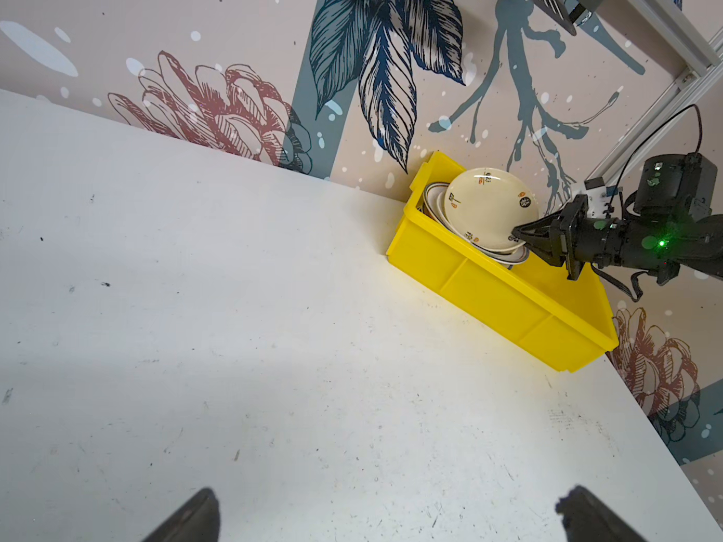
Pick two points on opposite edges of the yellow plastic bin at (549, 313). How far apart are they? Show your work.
Actual size ≈ 35.4 cm
Edges: (408, 202), (615, 347)
Apparent size = sqrt((615 - 408)^2 + (347 - 202)^2) = 253 px
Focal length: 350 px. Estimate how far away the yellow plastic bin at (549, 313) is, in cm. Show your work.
Depth = focal length * actual size / apparent size = 350 * 35.4 / 253 = 49.0 cm
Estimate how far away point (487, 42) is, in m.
0.53
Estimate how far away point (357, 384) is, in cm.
38.3
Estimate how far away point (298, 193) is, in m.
0.54
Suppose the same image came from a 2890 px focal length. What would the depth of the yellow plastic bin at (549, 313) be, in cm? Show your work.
Depth = focal length * actual size / apparent size = 2890 * 35.4 / 253 = 404.4 cm
